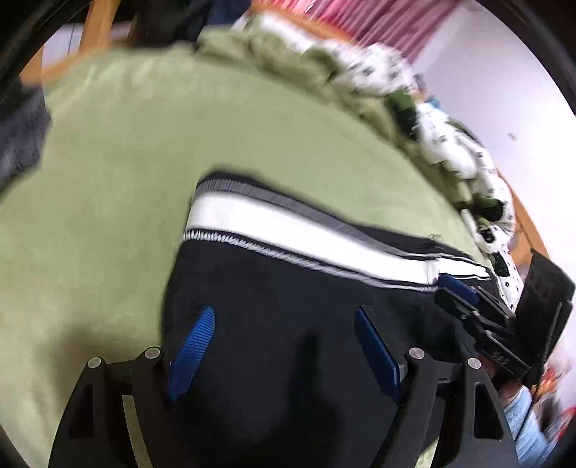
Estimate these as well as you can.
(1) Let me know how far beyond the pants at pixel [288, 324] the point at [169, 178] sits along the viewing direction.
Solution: 0.036m.
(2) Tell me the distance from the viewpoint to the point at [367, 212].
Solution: 0.294m.
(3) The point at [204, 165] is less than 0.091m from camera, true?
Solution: No.
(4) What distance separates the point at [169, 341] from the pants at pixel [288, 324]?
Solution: 0.079m.
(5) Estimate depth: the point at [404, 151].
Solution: 0.663m.
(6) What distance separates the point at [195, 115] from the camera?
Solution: 0.247m.
